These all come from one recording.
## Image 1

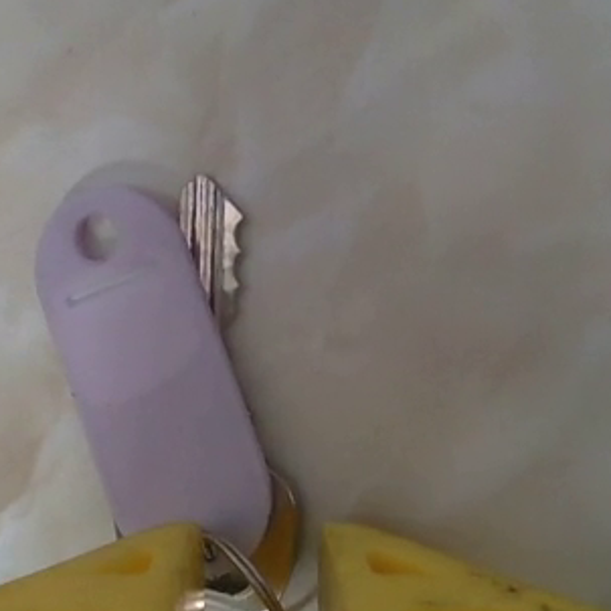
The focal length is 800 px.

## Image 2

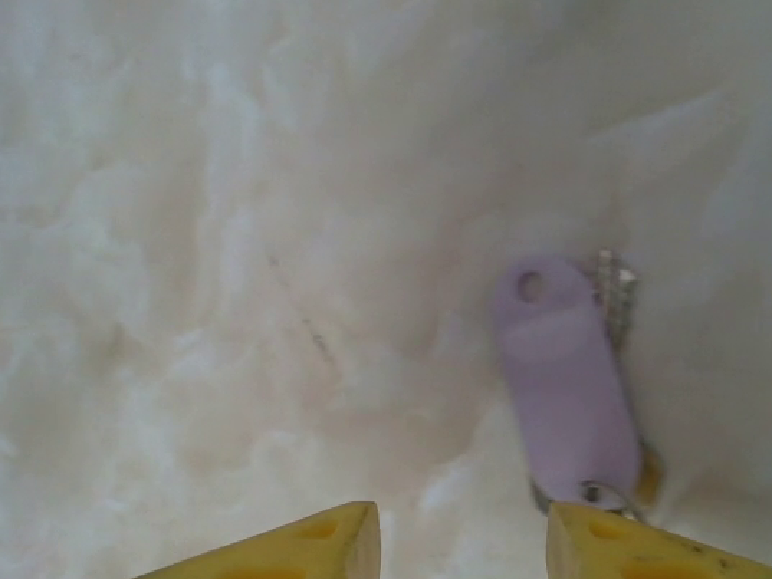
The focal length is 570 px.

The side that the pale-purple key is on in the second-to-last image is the left.
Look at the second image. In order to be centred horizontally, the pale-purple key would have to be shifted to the left.
